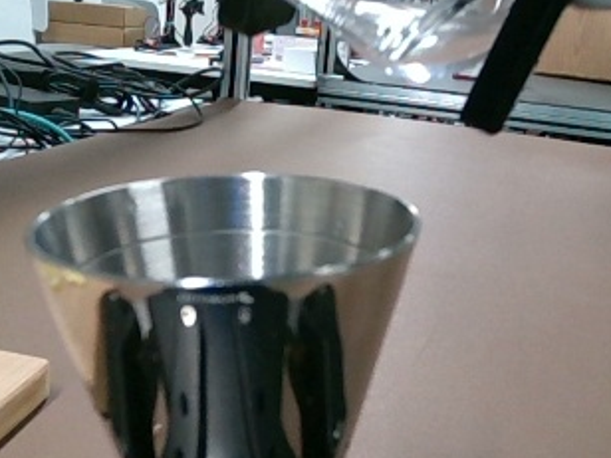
<question>the depth at the point at x=38, y=300?
[1] 43.8 cm
[2] 23.9 cm</question>
<answer>[1]</answer>
<question>Looking at this photo, what's the depth of the point at x=272, y=165?
[1] 43.3 cm
[2] 60.7 cm
[3] 85.2 cm
[4] 119.5 cm</question>
<answer>[3]</answer>
<question>Which object, the point at x=554, y=240 or the point at x=330, y=123, has more distance to the camera?
[1] the point at x=330, y=123
[2] the point at x=554, y=240</question>
<answer>[1]</answer>
